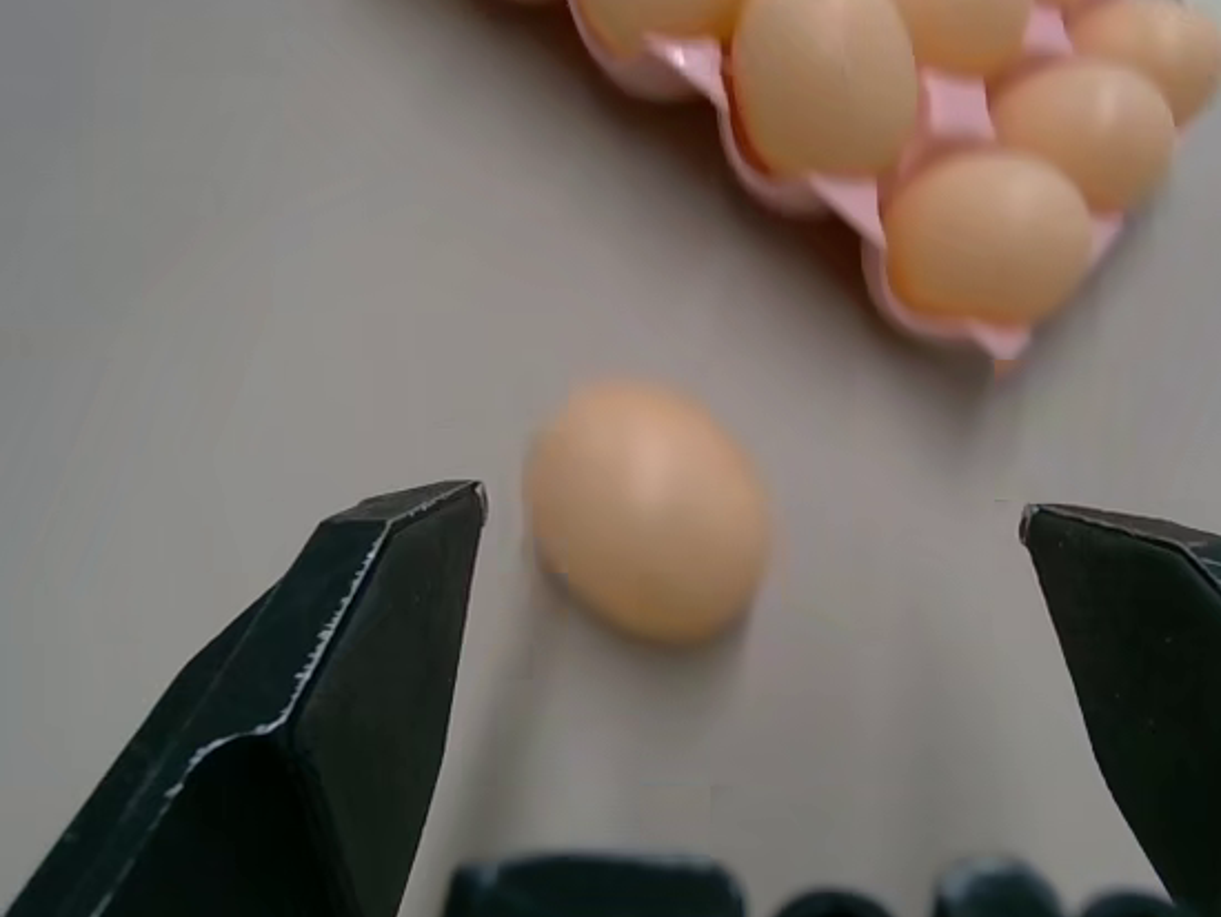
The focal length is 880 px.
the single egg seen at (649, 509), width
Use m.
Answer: approximately 0.045 m
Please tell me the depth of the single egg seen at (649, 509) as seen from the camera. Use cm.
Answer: approximately 13.8 cm
